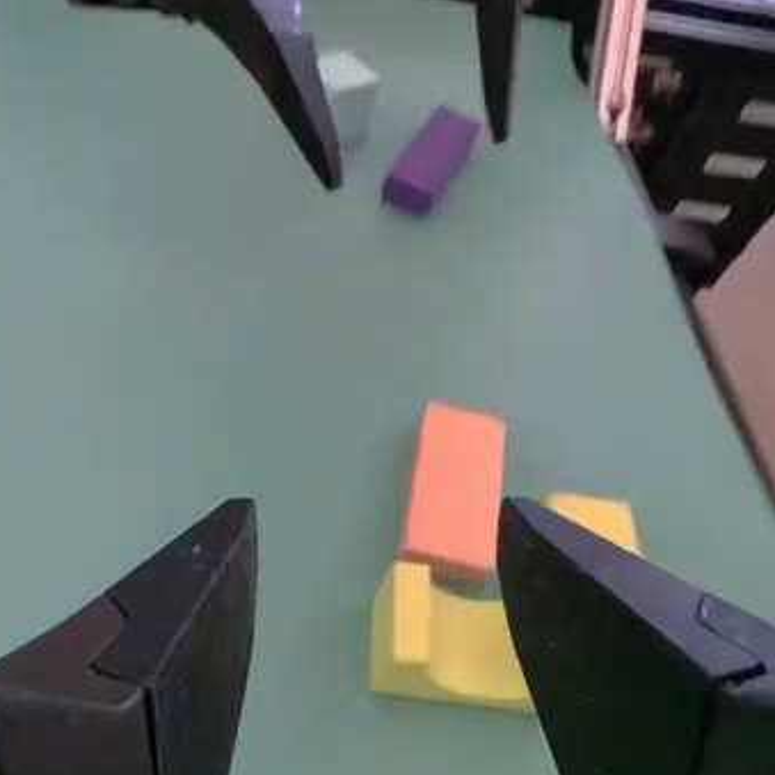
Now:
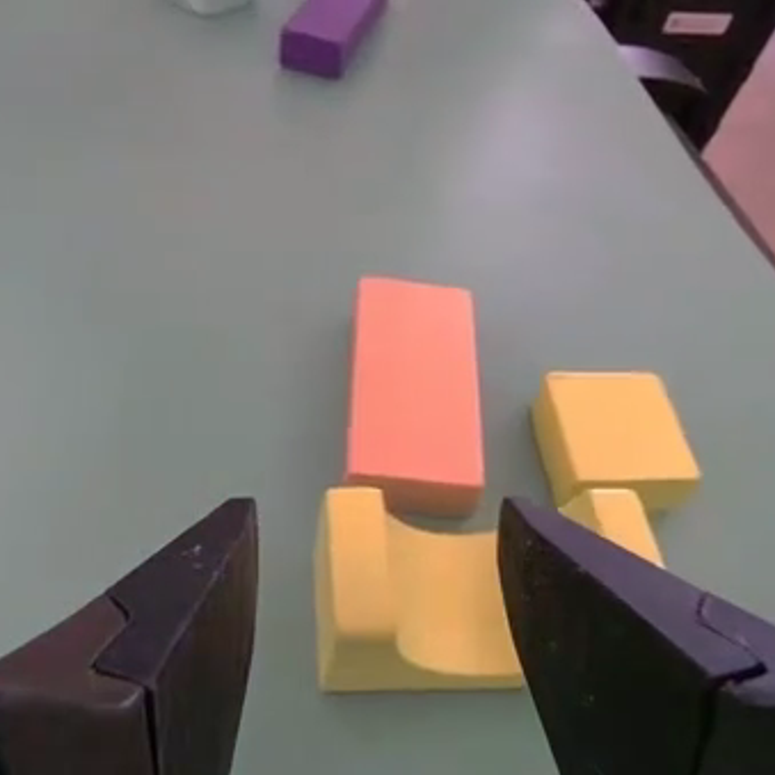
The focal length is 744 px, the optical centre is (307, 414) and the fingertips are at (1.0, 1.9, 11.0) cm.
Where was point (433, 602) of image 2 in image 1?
[456, 646]
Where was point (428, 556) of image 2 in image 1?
[460, 615]
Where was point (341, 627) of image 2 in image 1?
[394, 658]
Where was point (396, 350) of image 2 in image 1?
[447, 463]
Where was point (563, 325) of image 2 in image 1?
[571, 453]
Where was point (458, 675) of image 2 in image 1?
[474, 696]
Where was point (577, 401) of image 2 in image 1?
[570, 513]
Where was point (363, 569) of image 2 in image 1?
[411, 617]
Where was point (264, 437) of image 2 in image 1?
[331, 524]
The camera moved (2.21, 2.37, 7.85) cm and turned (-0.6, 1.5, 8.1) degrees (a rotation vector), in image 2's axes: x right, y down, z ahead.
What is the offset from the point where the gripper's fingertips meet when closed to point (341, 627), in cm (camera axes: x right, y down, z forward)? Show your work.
Same point in image 1: (394, 658)
Lens distortion: small
Without the rotation = (394, 658) rotated by (0.6, -1.5, -8.1) degrees = (407, 635)
Shift in x = 407 - 341 = 66 px
Pixels from centre = 407 - 307 = 100 px
Depth = (focal length * move right - pixels from centre * move ahead) / shift = (744 * 2.21 - 100 * 7.85) / 66 = (1644.24 - 785) / 66 = 859.24 / 66 = 13.0 cm
Right of the camera = (x - centre x) * depth / focal length = (341 - 307) * 13.0 / 744 = 0.6 cm
Down from the camera = (y - centre y) * depth / focal length = (627 - 414) * 13.0 / 744 = 3.7 cm
Offset = (right, down, depth) - fingertips = (0.6, 3.7, 13.0) - (1.0, 1.9, 11.0) = (-0.4, 1.8, 2.0) cm
Between the fingers? no
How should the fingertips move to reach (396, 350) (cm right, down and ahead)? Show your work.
Same point in image 1: (447, 463)
Lens distortion: small
Without the rotation = (447, 463) rotated by (0.6, -1.5, -8.1) degrees = (432, 436)
Shift in y = 436 - 350 = 86 px
Pixels from centre = 436 - 414 = 22 px
Depth = (focal length * move down - pixels from centre * move ahead) / shift = (744 * 2.37 - 22 * 7.85) / 86 = (1763.28 - 172.7) / 86 = 1590.58 / 86 = 18.5 cm
Right of the camera = (x - centre x) * depth / focal length = (396 - 307) * 18.5 / 744 = 2.2 cm
Down from the camera = (y - centre y) * depth / focal length = (350 - 414) * 18.5 / 744 = -1.6 cm
Offset = (right, down, depth) - fingertips = (2.2, -1.6, 18.5) - (1.0, 1.9, 11.0) = (1.2, -3.5, 7.5) cm
Between the fingers? no
